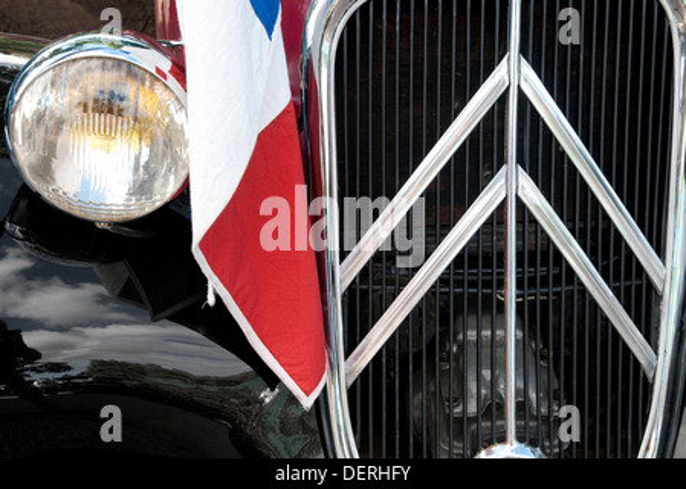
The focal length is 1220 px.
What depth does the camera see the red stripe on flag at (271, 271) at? 1.3 m
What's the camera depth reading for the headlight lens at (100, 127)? 1.2 m
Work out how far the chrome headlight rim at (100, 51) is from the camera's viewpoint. 1.2 m
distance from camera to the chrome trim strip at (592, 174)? 1.3 m
